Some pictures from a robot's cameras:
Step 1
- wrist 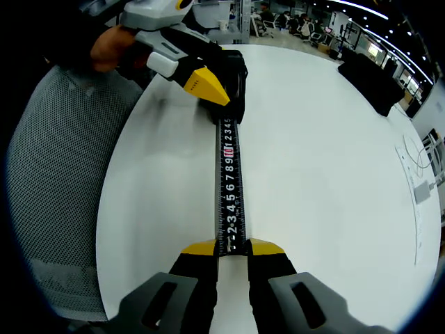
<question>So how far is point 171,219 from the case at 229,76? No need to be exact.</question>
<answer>0.16 m.</answer>
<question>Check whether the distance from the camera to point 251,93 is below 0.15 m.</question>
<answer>No.</answer>
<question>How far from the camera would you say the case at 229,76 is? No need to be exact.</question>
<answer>0.14 m.</answer>
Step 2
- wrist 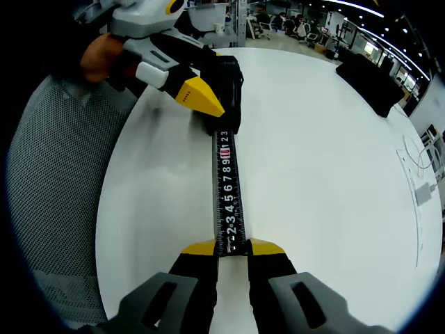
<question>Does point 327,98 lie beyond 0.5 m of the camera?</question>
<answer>No.</answer>
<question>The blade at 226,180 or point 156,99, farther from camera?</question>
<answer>Point 156,99.</answer>
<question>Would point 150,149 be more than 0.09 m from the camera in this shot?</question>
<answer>Yes.</answer>
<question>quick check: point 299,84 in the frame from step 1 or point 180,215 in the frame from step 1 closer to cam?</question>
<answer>Point 180,215 in the frame from step 1.</answer>
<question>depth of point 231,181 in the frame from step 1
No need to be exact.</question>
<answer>0.14 m.</answer>
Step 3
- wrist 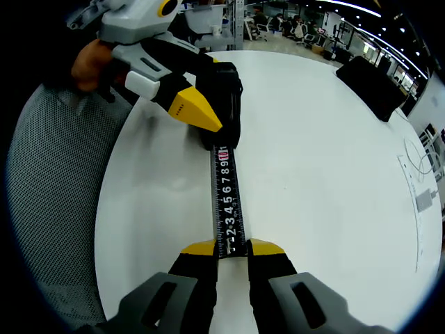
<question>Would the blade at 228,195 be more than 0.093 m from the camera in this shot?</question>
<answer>Yes.</answer>
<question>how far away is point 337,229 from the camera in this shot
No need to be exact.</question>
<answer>0.12 m.</answer>
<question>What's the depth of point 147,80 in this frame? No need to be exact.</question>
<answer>0.09 m.</answer>
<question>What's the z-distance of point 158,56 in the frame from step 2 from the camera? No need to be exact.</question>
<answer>0.10 m.</answer>
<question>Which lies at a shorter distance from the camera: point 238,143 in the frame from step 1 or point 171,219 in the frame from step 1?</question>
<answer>Point 171,219 in the frame from step 1.</answer>
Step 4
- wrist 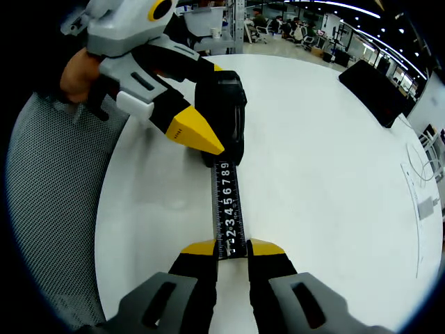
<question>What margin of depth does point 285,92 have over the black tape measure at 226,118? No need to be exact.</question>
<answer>0.12 m.</answer>
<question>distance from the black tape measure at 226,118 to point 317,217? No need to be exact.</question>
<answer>0.13 m.</answer>
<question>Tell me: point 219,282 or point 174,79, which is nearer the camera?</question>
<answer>Point 219,282.</answer>
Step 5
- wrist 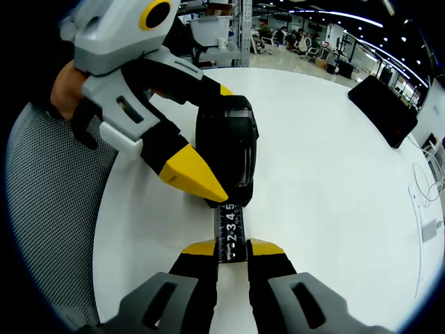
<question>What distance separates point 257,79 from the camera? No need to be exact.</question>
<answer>0.32 m.</answer>
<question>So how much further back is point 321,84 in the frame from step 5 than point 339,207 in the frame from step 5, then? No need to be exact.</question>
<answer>0.20 m.</answer>
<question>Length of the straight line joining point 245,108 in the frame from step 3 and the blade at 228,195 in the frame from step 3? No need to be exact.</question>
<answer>0.14 m.</answer>
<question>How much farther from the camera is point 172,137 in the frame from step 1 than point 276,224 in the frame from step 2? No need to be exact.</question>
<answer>0.05 m.</answer>
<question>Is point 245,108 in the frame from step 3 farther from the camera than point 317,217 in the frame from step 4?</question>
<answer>Yes.</answer>
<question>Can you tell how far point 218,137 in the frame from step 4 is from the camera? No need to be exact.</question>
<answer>0.13 m.</answer>
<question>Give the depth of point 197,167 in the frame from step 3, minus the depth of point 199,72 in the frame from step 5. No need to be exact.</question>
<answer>0.04 m.</answer>
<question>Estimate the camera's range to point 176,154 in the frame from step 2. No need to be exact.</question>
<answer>0.17 m.</answer>
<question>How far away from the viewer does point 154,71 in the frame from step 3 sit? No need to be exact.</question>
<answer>0.09 m.</answer>
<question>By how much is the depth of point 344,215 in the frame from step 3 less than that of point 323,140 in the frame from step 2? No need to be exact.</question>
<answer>0.05 m.</answer>
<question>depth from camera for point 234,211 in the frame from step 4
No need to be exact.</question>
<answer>0.13 m.</answer>
